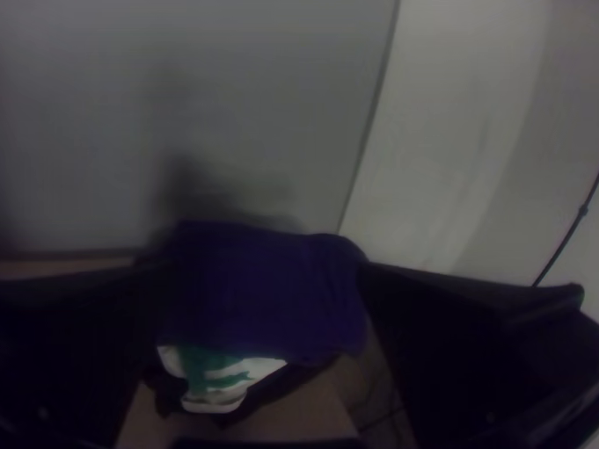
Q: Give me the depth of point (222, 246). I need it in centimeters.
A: It's 37.7 cm away.
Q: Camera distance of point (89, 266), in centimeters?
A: Around 54.4 cm.
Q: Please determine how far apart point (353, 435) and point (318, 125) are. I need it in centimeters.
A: approx 67.0 cm
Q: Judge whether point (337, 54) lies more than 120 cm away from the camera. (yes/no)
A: no
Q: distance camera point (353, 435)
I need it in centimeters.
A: 39.4 cm from the camera.
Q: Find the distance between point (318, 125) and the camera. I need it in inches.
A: It's 28.2 in away.
